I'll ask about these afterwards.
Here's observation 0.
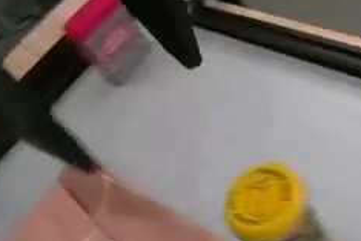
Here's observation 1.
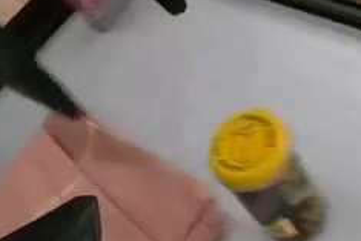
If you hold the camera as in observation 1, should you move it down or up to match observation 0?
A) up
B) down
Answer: A
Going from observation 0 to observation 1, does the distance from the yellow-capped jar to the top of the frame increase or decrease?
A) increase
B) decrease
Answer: B
